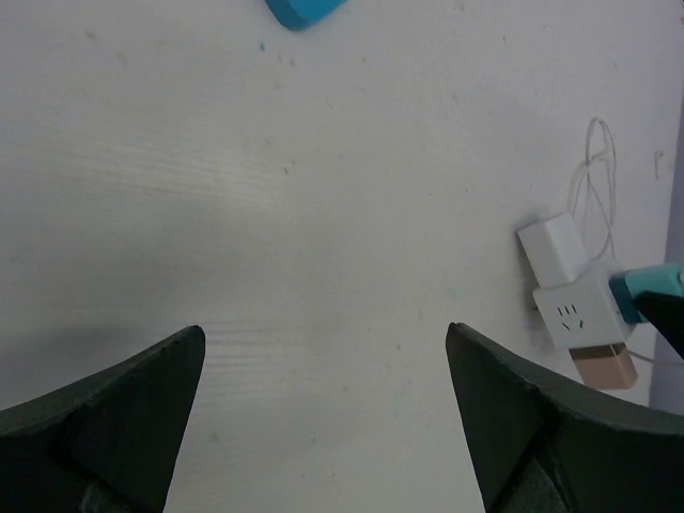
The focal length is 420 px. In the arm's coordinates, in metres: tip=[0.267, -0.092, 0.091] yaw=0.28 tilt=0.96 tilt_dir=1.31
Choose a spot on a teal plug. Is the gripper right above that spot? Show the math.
Teal plug: pixel (661, 278)
Where the gripper would land: (235, 299)
Gap right in the picture ~ 0.302 m
Gap up in the picture ~ 0.002 m
Picture right, in the arm's axes = (cos(yaw), sin(yaw)) = (cos(0.28), sin(0.28)) = (0.961, 0.276)
Picture up, in the arm's axes = (-sin(yaw), cos(yaw)) = (-0.276, 0.961)
Move = gap right * picture right + gap up * picture up = 0.302 * (0.961, 0.276) + 0.002 * (-0.276, 0.961) = (0.290, 0.085) m
New position = tip + move = (0.267, -0.092) + (0.290, 0.085) = (0.557, -0.007) m
Length of the move = sqrt(0.290**2 + 0.085**2) = 0.302 m
Lined up (within 0.02 m)? 0.302 >= 0.02, so no
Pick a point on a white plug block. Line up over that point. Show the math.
White plug block: pixel (580, 312)
Where the gripper would land: (235, 299)
Gap right in the picture ~ 0.295 m
Gap up in the picture ~ -0.033 m
Picture right, in the arm's axes = (cos(yaw), sin(yaw)) = (cos(0.28), sin(0.28)) = (0.961, 0.276)
Picture up, in the arm's axes = (-sin(yaw), cos(yaw)) = (-0.276, 0.961)
Move = gap right * picture right + gap up * picture up = 0.295 * (0.961, 0.276) + (-0.033) * (-0.276, 0.961) = (0.293, 0.050) m
New position = tip + move = (0.267, -0.092) + (0.293, 0.050) = (0.560, -0.042) m
Length of the move = sqrt(0.293**2 + 0.050**2) = 0.297 m
Lined up already (within 0.02 m)? 0.297 >= 0.02, so no
